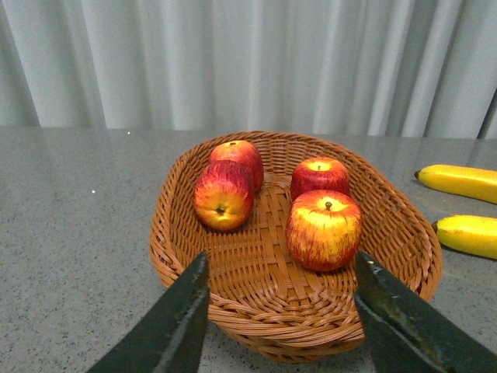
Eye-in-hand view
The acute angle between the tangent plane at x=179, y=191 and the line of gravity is 21°.
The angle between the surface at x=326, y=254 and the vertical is 4°.
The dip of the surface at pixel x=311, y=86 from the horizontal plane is 88°.
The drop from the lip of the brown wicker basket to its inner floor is 2 inches.
